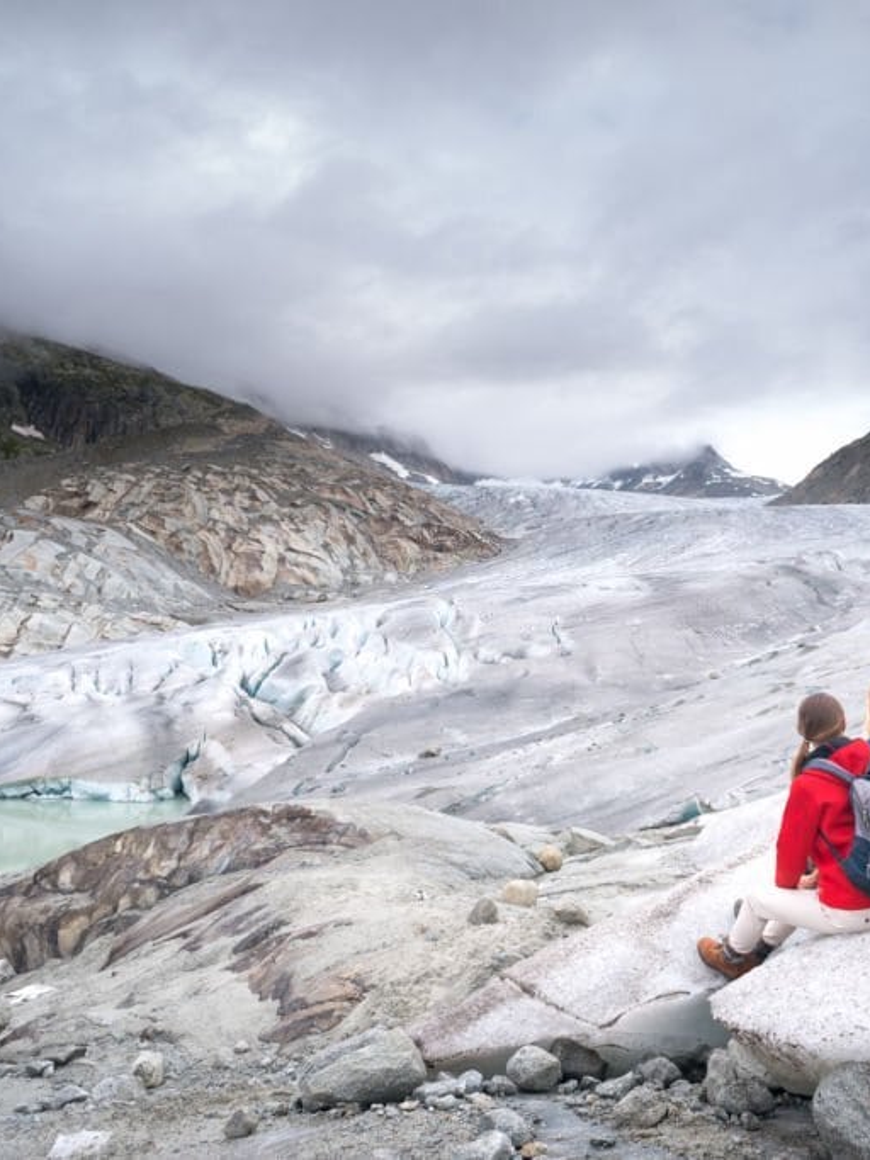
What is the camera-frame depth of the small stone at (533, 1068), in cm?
437.9
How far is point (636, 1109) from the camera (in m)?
3.902
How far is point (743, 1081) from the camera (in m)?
3.834
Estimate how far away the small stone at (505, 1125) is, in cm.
382.0
